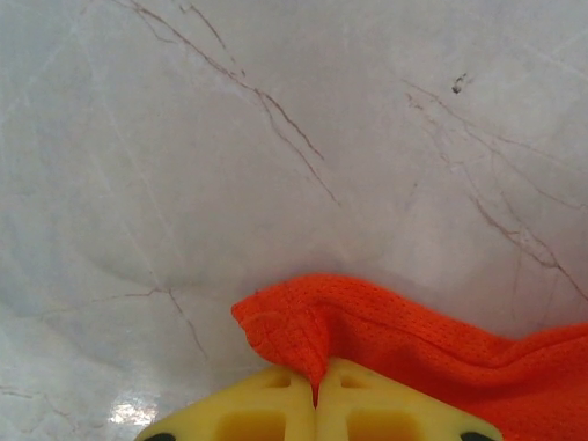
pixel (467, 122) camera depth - 8.3 cm.
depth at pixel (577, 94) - 8.2 cm.
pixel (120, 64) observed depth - 7.9 cm.
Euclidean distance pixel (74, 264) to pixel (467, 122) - 7.8 cm.
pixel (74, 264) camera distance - 8.8 cm.
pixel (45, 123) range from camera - 8.1 cm.
